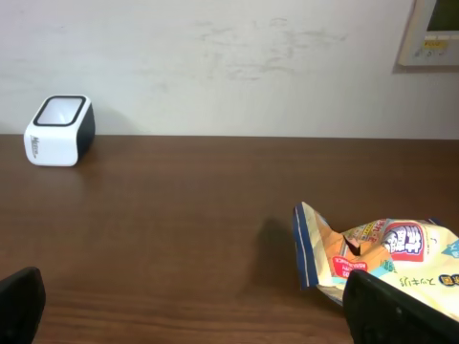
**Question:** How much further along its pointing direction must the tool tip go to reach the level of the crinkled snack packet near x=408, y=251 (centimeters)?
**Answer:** 15.4

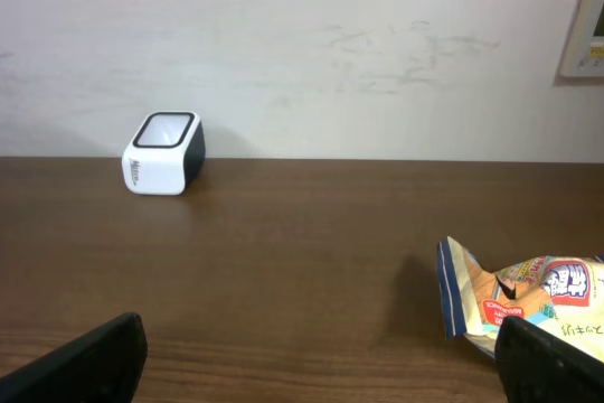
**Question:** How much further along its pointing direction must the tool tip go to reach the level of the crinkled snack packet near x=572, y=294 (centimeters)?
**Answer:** 15.4

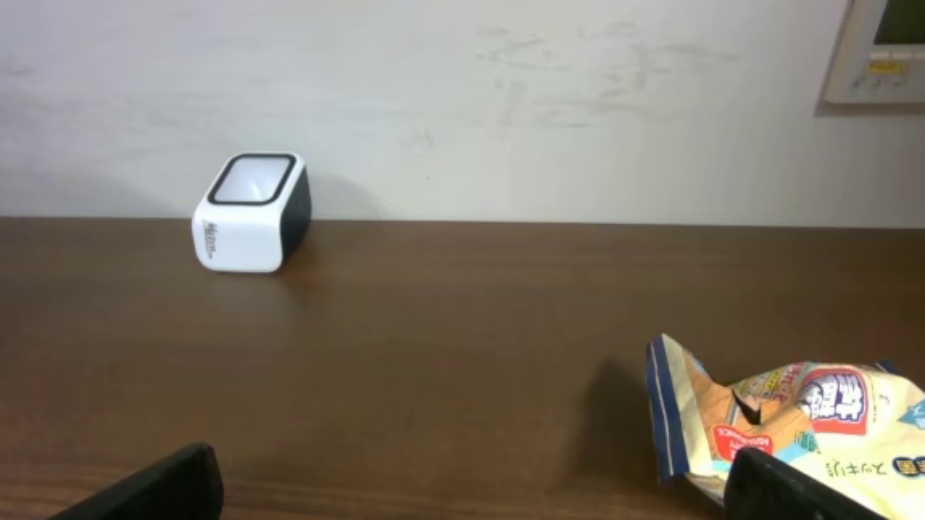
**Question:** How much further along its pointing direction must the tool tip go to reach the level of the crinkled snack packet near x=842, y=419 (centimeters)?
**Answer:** 15.2

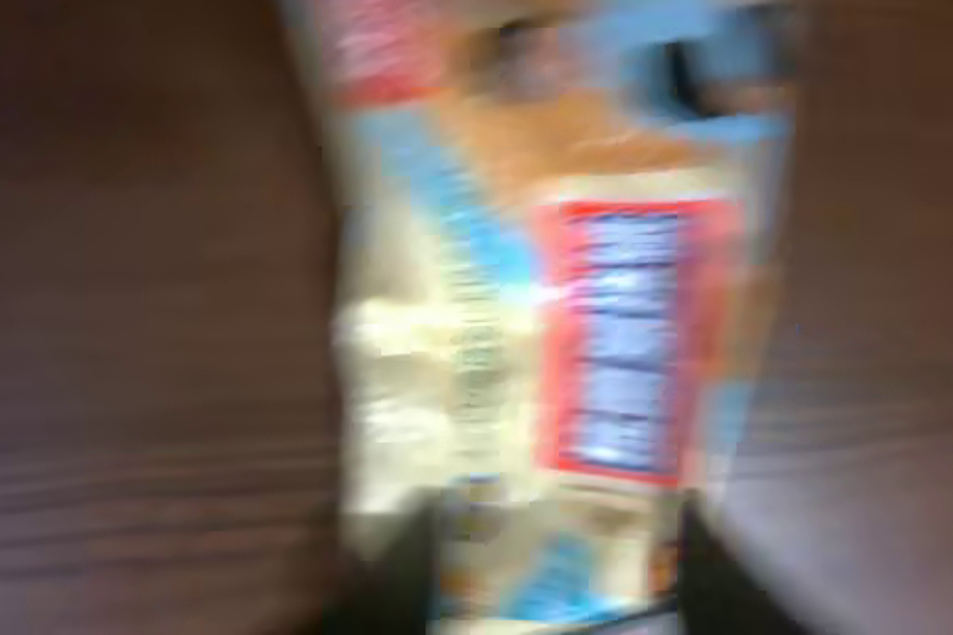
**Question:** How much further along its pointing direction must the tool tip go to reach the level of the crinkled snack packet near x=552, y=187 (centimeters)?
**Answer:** 8.3

